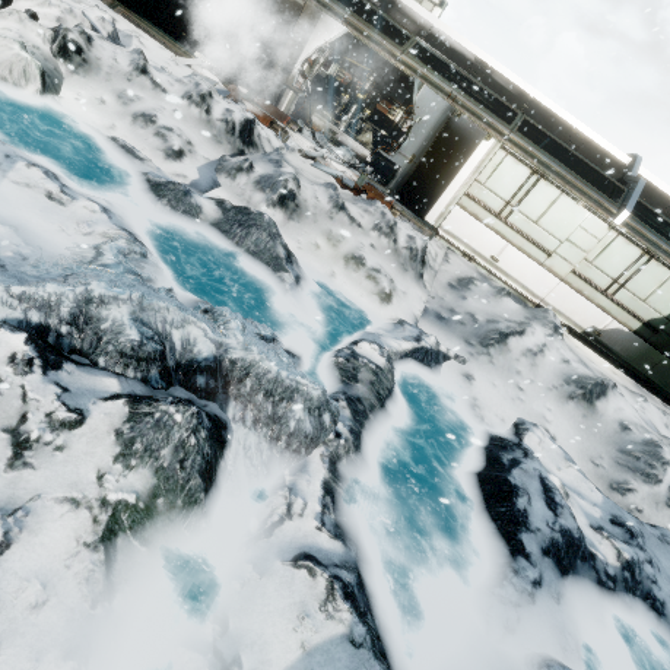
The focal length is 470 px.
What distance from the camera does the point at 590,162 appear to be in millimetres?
13170

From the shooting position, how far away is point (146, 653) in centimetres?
295

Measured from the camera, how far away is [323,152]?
12.4 meters

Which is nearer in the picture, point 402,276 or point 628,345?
point 402,276

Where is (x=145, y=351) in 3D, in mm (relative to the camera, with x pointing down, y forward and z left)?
(144, 4146, 1721)

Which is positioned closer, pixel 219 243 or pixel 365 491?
pixel 365 491

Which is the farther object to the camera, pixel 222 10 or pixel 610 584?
pixel 222 10

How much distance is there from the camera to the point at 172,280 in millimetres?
6146

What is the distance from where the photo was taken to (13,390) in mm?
3168

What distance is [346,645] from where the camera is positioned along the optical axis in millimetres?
3380

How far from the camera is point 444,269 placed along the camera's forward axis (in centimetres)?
1236

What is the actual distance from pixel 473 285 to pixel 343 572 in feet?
30.0

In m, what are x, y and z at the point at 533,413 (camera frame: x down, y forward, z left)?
(1.52, 9.20, -3.82)

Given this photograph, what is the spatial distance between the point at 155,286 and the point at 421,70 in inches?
417

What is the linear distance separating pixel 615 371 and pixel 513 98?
8451mm

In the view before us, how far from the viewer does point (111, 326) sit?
4.08m

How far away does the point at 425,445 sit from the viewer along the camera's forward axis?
6.96 metres

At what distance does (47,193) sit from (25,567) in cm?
472

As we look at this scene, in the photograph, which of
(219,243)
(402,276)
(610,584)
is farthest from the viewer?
(402,276)

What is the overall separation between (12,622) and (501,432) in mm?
7409

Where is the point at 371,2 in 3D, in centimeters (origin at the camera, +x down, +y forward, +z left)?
(-973, 1378, -104)

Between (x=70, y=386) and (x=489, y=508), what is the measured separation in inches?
198

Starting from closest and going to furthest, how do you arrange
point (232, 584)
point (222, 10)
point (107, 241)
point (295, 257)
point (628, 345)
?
point (232, 584) < point (107, 241) < point (295, 257) < point (222, 10) < point (628, 345)
